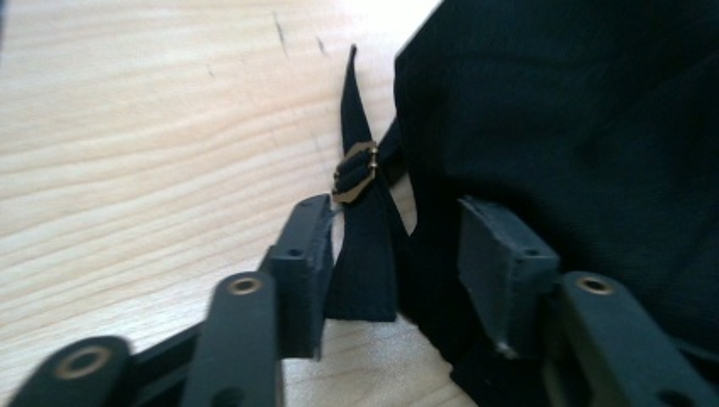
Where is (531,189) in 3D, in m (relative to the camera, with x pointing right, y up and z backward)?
(0.041, 0.004, -0.088)

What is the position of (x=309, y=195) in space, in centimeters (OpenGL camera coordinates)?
(-2.2, 0.3, -16.1)

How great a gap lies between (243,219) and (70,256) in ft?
0.221

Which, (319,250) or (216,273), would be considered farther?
(216,273)

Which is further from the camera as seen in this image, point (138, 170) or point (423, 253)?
point (138, 170)

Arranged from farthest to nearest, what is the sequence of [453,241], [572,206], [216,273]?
1. [216,273]
2. [453,241]
3. [572,206]

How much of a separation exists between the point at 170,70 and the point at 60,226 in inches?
3.78

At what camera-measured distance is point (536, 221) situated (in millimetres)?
88

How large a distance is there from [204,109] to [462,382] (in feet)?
0.543

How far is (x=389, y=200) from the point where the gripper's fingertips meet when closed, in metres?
0.035

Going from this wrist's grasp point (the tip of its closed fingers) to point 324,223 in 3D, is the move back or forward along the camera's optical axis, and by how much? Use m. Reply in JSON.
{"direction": "back", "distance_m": 0.022}

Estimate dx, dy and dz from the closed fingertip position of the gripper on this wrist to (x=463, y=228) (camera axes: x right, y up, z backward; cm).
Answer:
(1.7, 0.1, 1.8)

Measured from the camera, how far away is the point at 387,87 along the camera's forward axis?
0.197 metres

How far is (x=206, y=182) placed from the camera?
163mm

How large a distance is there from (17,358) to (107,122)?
0.106m

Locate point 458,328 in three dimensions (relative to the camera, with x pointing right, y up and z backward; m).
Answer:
(0.030, -0.038, -0.111)

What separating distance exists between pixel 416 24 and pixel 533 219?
178 millimetres

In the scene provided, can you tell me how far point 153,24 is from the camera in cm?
21.5

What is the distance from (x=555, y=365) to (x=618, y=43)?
72 millimetres

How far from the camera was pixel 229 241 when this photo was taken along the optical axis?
0.491 ft

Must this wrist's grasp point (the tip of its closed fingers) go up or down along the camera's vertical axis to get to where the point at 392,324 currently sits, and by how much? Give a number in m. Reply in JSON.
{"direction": "down", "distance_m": 0.037}

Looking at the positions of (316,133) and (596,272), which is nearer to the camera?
(596,272)

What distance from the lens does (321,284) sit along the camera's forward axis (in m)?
0.082

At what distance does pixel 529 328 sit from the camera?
0.073 metres

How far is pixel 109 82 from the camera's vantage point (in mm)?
191

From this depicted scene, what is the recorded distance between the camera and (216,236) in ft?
0.494

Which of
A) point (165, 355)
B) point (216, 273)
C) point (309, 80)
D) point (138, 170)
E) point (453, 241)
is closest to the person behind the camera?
point (165, 355)
